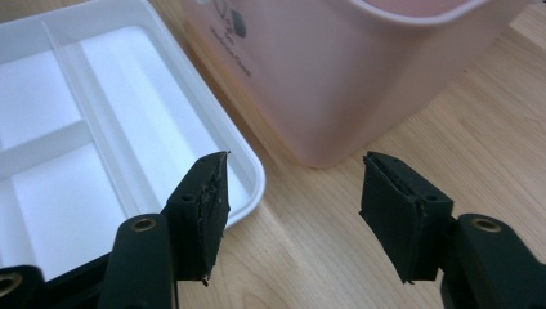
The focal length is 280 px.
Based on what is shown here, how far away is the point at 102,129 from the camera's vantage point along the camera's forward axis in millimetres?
208

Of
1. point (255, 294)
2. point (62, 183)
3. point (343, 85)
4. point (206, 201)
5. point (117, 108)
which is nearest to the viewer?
point (206, 201)

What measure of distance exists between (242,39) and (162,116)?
8.6 centimetres

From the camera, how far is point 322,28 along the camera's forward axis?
0.376 ft

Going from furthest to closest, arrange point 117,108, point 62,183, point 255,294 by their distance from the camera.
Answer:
1. point 117,108
2. point 62,183
3. point 255,294

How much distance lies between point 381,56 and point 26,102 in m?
0.26

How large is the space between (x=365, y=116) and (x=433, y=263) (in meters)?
0.09

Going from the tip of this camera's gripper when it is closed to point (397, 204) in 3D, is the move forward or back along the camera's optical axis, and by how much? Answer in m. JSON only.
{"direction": "back", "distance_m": 0.035}

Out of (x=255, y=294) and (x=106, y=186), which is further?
(x=106, y=186)

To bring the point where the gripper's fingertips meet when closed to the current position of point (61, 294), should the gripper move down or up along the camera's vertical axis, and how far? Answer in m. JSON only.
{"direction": "down", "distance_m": 0.022}

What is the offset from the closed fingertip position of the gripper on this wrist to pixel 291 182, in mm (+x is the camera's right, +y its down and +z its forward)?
(5, 13, 88)

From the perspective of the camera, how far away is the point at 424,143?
224mm

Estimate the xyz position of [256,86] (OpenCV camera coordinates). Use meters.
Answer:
(-0.011, -0.049, 0.202)

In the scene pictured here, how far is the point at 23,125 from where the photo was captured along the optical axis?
0.20m

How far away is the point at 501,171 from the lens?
218 millimetres

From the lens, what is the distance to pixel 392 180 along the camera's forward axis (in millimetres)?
82

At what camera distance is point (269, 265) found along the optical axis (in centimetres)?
17.3

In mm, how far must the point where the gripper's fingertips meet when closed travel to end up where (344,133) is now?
62

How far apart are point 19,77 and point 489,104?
0.40 m

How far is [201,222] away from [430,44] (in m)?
0.11

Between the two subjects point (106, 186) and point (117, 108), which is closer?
point (106, 186)

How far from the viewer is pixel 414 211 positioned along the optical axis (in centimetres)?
7.0

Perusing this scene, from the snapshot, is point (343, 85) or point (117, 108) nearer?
point (343, 85)

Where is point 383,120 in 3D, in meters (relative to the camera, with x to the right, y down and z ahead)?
(0.071, -0.022, 0.178)

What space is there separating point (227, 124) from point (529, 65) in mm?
313

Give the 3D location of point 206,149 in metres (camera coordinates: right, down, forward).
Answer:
(-0.048, -0.003, 0.206)

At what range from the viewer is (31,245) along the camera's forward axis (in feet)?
0.55
